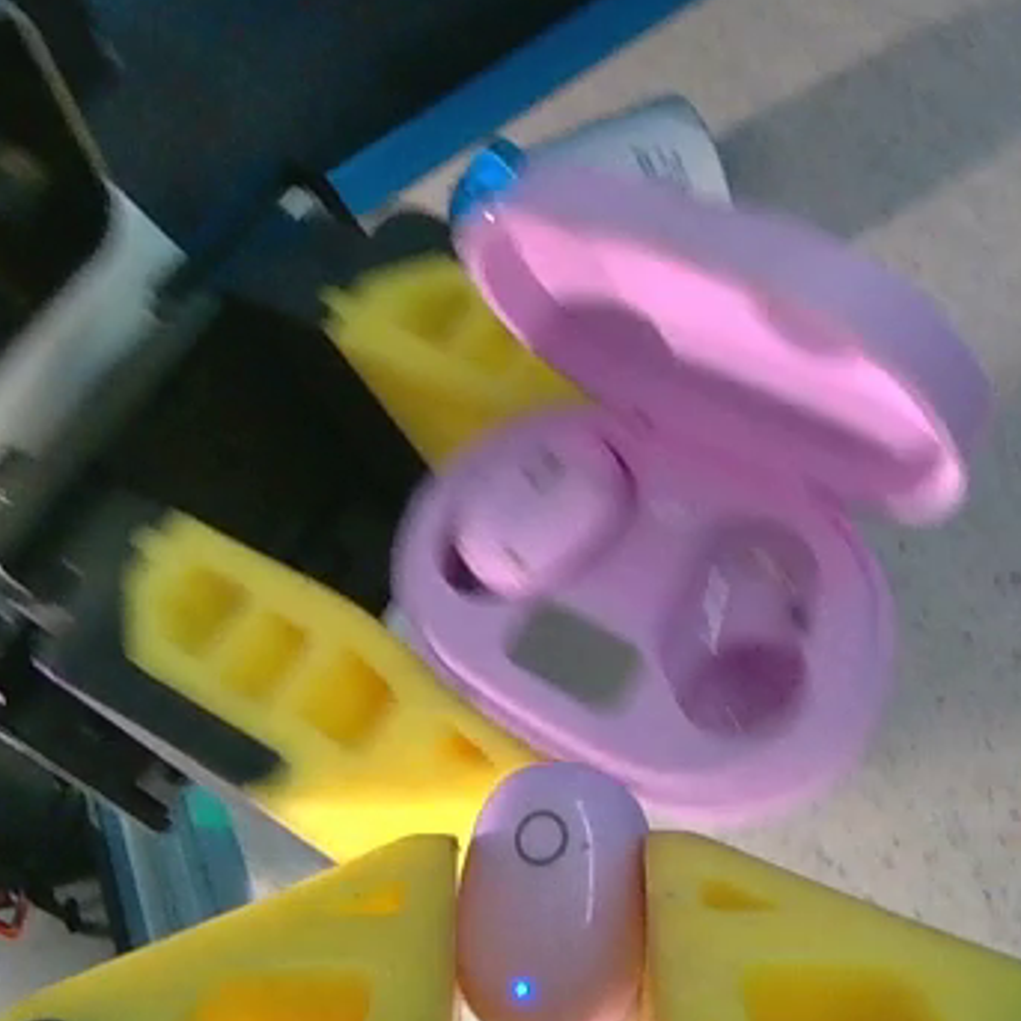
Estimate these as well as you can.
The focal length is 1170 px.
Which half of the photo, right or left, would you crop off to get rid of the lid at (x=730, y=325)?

right

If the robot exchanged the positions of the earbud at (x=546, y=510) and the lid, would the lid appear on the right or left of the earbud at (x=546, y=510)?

left

